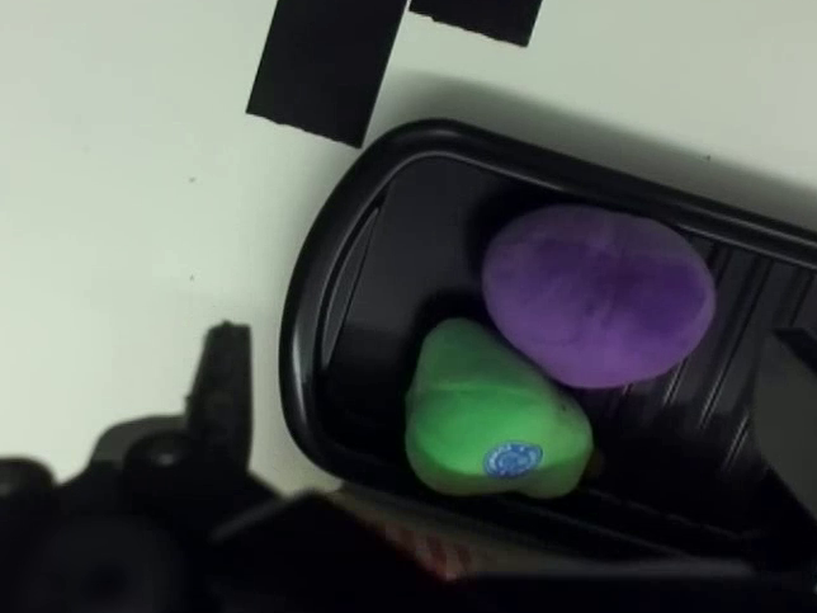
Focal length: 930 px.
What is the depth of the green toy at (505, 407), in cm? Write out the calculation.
True size ≈ 6.6 cm
Edges: (407, 405), (580, 410)
Apparent size = √((580 - 407)² + (410 - 405)²) = 173 px
Distance from the camera = focal length × true size / apparent size = 930 × 6.6 / 173 = 35.5 cm
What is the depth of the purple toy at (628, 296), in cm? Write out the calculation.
True size ≈ 8.1 cm
Edges: (485, 296), (714, 296)
Apparent size = 714 - 485 = 229 px
Distance from the camera = focal length × true size / apparent size = 930 × 8.1 / 229 = 32.9 cm
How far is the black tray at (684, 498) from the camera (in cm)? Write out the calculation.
True size ≈ 15.3 cm
Edges: (552, 547), (663, 186)
Apparent size = √((663 - 552)² + (547 - 186)²) = 378 px
Distance from the camera = focal length × true size / apparent size = 930 × 15.3 / 378 = 37.6 cm
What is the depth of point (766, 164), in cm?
37.8
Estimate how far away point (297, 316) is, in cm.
37.7
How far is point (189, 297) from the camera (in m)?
0.403
